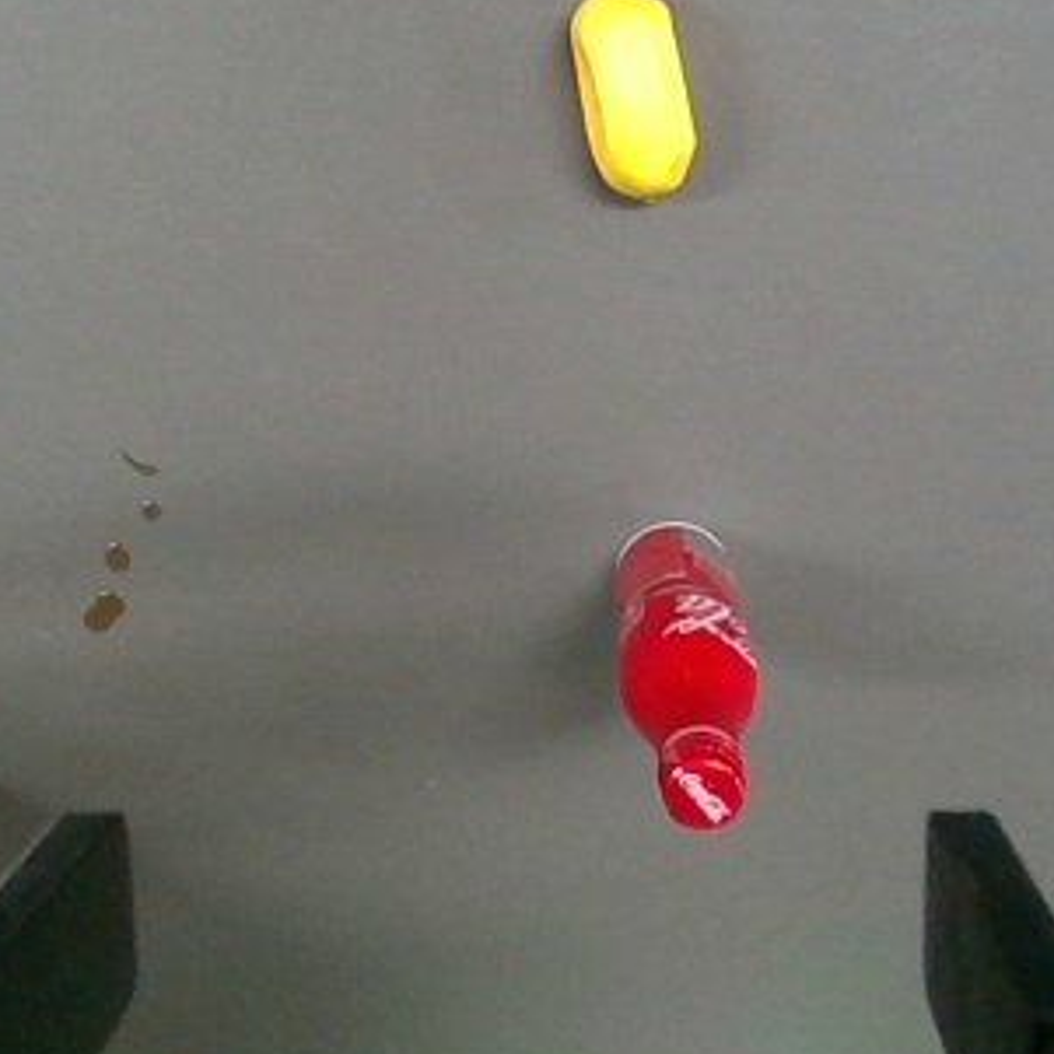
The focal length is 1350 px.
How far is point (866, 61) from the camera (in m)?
0.56
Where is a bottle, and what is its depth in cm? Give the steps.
Location: (688, 653)
Edges: (620, 678), (753, 673)
Apparent size = √((753 − 620)² + (678 − 673)²) = 133 px
Actual size ≈ 4.9 cm
Distance = focal length × actual size ÷ apparent size = 1350 × 4.9 ÷ 133 = 49.7 cm
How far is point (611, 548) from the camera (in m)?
0.61
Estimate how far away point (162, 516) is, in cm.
60.5
